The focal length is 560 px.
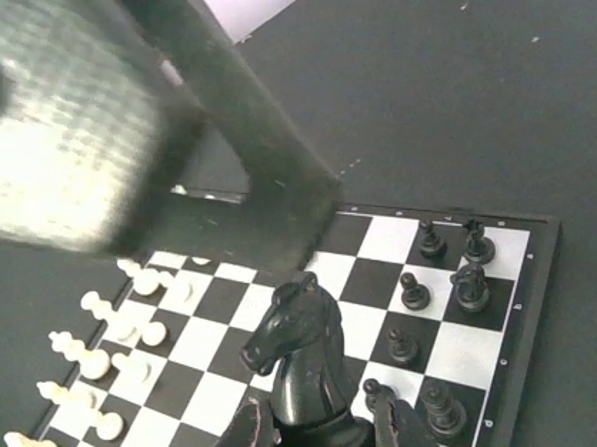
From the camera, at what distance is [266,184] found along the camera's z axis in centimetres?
8.8

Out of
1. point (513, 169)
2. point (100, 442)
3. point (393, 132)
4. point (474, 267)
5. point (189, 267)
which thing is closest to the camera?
point (474, 267)

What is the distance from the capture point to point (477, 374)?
0.270 metres

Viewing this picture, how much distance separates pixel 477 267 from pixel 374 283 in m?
0.064

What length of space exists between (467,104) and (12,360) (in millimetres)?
392

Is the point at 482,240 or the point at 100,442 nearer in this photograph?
the point at 482,240

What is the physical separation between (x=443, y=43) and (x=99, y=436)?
392 millimetres

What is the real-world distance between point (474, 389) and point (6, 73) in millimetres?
261

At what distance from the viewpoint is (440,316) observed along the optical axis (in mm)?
298

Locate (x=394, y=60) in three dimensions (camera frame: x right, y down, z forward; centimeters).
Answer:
(8.2, -13.9, 47.9)

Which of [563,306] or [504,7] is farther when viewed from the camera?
[504,7]

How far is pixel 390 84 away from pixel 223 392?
28.0 centimetres

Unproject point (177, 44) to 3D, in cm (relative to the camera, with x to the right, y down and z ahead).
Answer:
(-2.1, -3.1, 9.9)

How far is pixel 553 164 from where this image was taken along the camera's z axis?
1.146ft

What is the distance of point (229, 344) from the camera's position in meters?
0.339

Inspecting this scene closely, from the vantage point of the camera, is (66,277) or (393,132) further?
(66,277)

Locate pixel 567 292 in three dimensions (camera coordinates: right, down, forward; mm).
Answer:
(145, 37, 295)

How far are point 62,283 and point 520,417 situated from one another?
0.358m

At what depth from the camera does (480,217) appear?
0.328m

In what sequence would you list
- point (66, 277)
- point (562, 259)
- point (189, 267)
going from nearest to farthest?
point (562, 259)
point (189, 267)
point (66, 277)

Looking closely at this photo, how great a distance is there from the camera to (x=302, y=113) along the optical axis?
0.482 metres

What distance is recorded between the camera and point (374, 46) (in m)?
0.504

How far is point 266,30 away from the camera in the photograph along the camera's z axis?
23.52 inches
